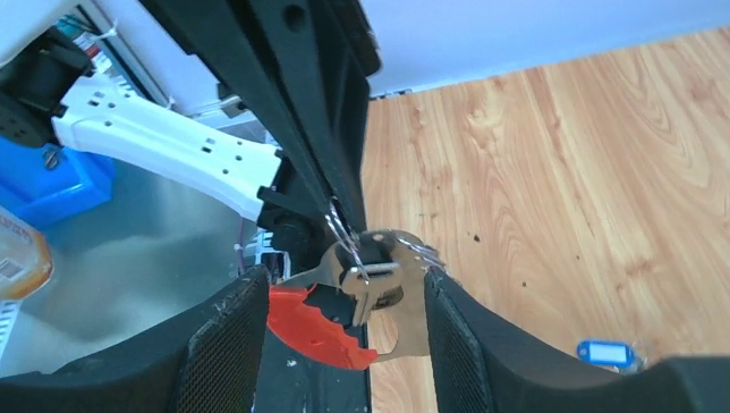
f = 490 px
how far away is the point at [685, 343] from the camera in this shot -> 435 millimeters
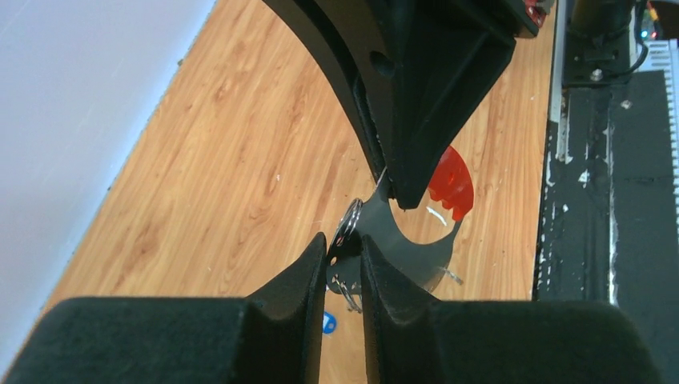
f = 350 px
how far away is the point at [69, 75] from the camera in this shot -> 584 millimeters
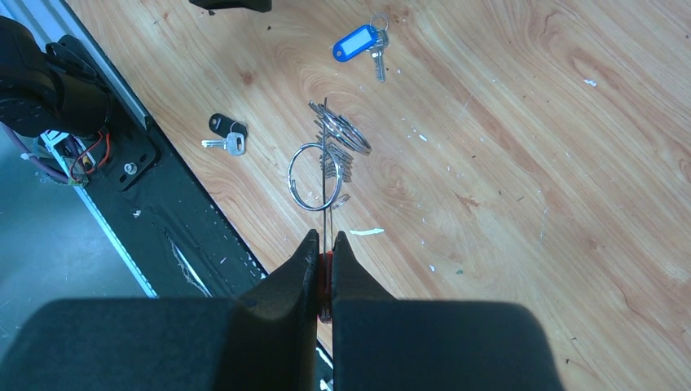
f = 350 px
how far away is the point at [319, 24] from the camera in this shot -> 363 millimeters
